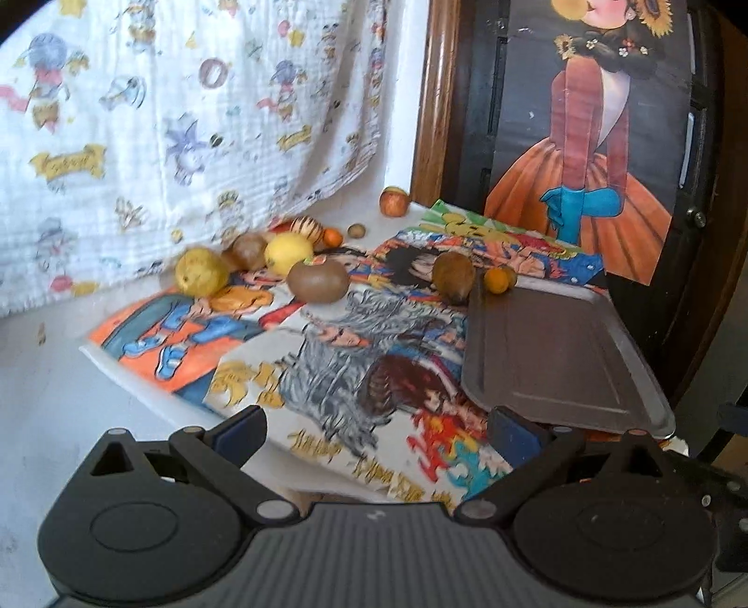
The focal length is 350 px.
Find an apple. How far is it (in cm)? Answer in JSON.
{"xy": [393, 202], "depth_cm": 69.7}
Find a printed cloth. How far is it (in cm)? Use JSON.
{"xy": [163, 117], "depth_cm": 22.7}
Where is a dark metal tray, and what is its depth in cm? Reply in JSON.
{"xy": [556, 365], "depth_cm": 29.5}
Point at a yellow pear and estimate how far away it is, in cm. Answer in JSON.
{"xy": [200, 272], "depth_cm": 30.7}
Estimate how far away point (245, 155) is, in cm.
34.2
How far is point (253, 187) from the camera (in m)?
0.378
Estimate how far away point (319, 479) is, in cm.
16.7
